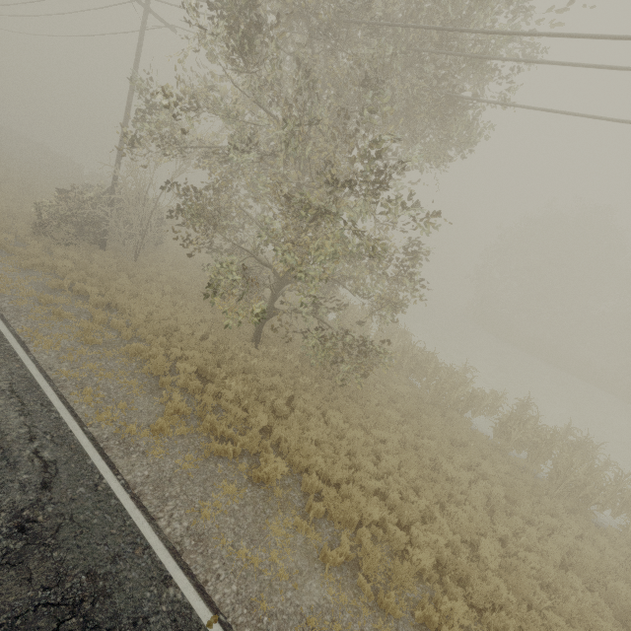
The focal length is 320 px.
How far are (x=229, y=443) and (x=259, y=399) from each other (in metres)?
2.76

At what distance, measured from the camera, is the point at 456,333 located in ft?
101

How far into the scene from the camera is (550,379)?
27.4 metres

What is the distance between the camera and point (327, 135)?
7.55 meters

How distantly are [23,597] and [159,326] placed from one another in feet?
28.7

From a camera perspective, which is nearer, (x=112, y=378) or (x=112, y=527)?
(x=112, y=527)

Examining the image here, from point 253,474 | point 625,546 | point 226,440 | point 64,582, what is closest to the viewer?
point 64,582

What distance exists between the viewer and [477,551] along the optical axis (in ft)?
27.4

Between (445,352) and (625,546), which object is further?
(445,352)

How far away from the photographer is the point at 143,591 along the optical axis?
504cm

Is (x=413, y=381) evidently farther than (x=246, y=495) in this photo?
Yes

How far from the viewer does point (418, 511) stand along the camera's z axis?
8.92 meters

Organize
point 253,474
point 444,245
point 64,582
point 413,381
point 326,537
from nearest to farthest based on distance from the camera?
point 64,582, point 326,537, point 253,474, point 413,381, point 444,245

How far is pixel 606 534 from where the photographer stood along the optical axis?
416 inches

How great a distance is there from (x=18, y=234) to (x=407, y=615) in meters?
22.1

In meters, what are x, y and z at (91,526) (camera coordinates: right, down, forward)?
(-3.97, 3.74, 5.58)

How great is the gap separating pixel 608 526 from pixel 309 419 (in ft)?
34.2

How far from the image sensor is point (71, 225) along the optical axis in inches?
653

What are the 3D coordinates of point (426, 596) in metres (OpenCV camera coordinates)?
(2.22, 5.63, 6.31)

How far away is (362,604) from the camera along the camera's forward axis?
20.0ft

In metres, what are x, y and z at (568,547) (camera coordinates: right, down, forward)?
(7.43, 6.82, 9.27)
